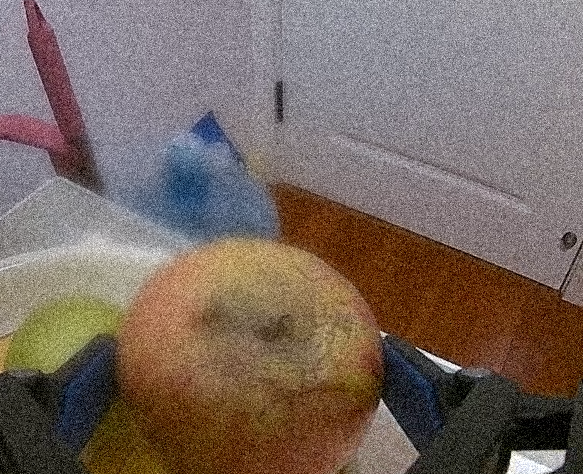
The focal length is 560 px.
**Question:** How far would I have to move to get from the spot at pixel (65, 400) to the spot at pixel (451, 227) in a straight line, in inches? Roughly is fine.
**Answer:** 50 inches

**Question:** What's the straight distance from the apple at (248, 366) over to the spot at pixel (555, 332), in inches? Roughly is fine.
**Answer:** 49 inches

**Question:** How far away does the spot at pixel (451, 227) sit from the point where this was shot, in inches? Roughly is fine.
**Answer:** 51 inches

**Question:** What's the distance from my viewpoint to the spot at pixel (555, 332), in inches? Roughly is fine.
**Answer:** 46 inches

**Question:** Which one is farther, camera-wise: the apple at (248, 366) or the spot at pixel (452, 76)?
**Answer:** the spot at pixel (452, 76)

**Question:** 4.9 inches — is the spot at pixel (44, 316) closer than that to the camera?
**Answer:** no

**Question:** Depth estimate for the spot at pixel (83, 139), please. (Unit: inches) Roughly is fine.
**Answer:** 17 inches

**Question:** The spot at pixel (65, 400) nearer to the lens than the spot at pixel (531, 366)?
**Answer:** yes

